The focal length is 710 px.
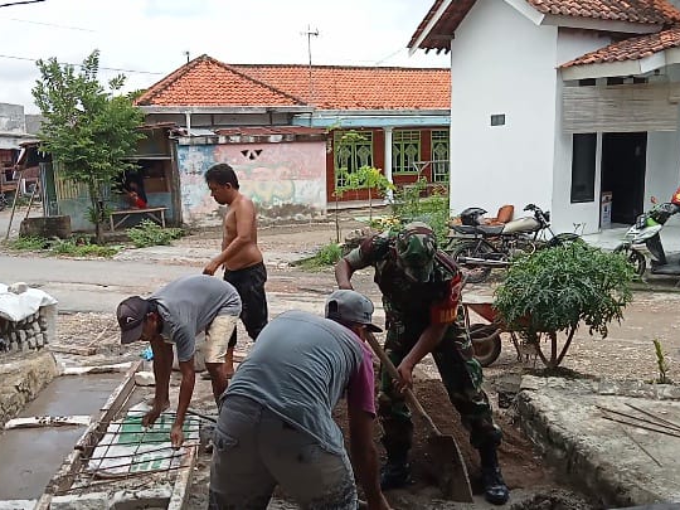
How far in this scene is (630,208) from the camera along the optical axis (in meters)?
13.2

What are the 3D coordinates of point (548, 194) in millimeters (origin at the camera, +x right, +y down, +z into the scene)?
(3411, -990, 11728)

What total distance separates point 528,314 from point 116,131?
1210 centimetres

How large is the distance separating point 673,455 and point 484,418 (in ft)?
3.37

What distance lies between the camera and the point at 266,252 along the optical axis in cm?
1412

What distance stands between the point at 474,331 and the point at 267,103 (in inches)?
571

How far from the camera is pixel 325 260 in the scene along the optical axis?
12490 millimetres

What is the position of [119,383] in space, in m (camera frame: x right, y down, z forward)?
(-1.84, 1.07, 5.86)

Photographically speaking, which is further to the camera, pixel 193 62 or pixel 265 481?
pixel 193 62

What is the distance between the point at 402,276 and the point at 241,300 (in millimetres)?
1690

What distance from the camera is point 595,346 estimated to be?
708 centimetres

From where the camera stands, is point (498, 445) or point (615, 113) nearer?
point (498, 445)

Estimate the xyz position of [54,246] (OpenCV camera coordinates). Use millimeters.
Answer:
(-6138, -190, 15122)

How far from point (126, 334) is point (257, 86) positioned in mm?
17505

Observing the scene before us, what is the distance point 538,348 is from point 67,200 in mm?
13847

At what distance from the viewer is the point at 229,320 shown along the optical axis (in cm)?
448

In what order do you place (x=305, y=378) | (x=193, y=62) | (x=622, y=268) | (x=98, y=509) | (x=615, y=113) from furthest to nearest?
(x=193, y=62) → (x=615, y=113) → (x=622, y=268) → (x=98, y=509) → (x=305, y=378)

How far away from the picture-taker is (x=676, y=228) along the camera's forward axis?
12.2m

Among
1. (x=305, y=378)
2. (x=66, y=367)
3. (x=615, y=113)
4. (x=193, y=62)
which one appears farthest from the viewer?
(x=193, y=62)

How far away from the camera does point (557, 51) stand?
11441 millimetres

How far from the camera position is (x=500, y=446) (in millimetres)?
4383

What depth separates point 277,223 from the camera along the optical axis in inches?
703
